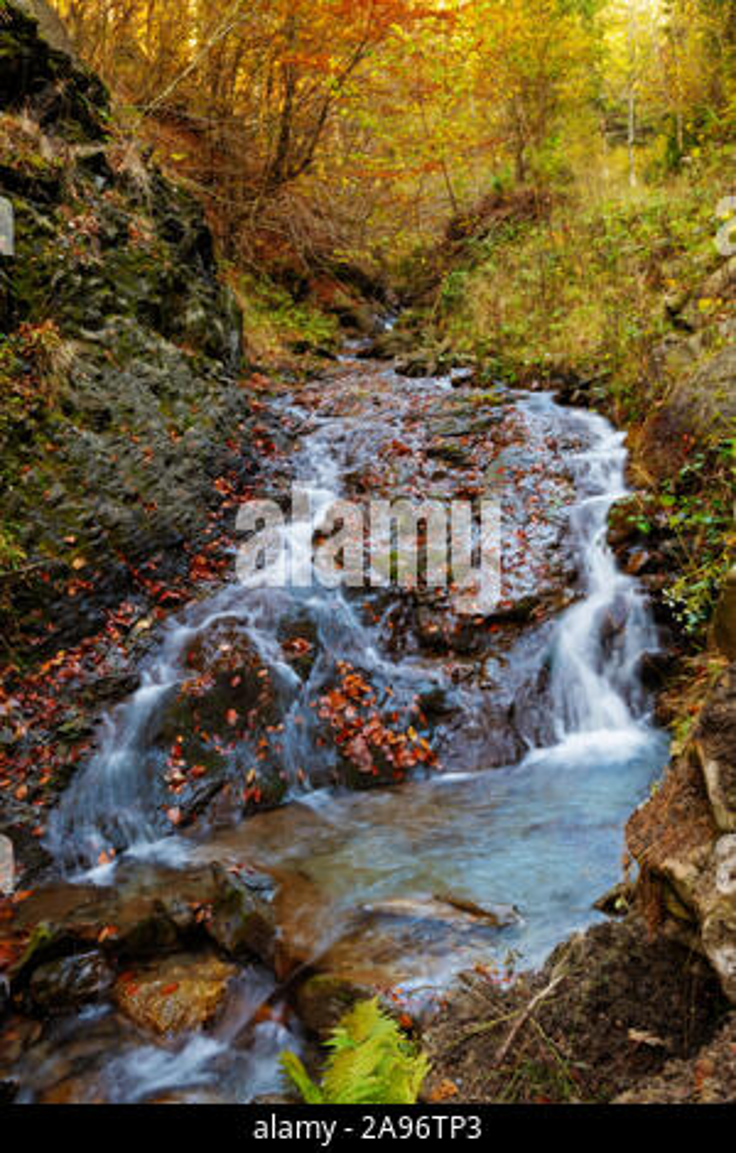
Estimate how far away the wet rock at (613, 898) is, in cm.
334.6
